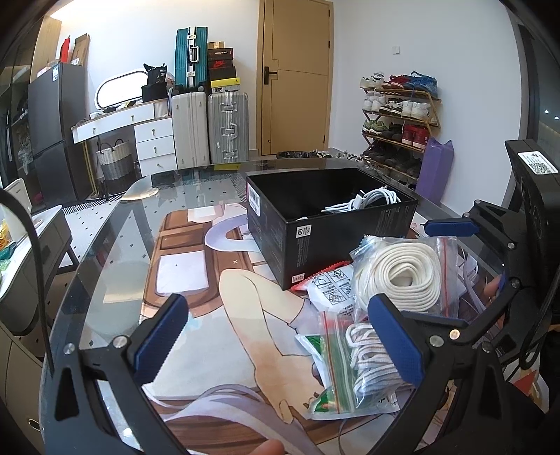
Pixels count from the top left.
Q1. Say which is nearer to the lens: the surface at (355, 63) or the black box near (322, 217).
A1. the black box near (322, 217)

